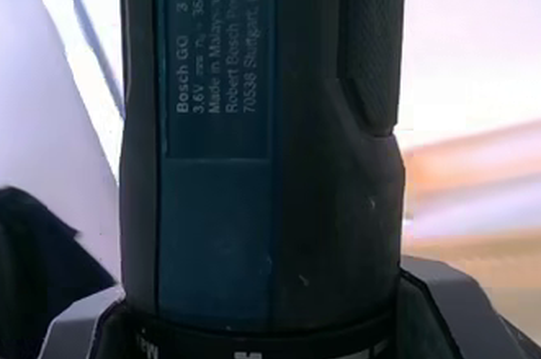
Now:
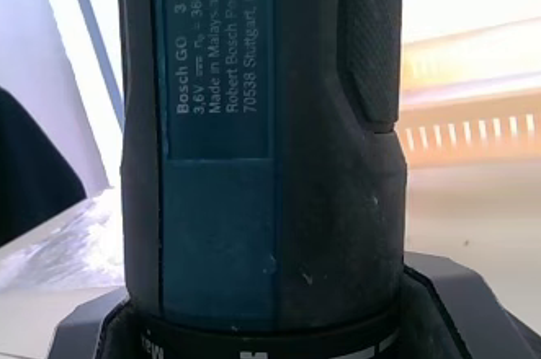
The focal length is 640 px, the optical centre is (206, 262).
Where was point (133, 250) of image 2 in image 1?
on the gripper
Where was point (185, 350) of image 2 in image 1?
on the gripper
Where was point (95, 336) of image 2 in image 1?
on the gripper
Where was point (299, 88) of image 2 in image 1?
on the gripper
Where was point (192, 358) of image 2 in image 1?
on the gripper
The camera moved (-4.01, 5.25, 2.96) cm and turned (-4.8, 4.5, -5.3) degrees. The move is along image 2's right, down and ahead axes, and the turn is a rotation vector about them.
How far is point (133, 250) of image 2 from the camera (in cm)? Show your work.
Same point in image 1: it moves with the camera, so can't triangulate
Estimated depth ≈ 8.2 cm
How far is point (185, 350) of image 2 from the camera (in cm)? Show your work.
Same point in image 1: it moves with the camera, so can't triangulate
Estimated depth ≈ 7.8 cm
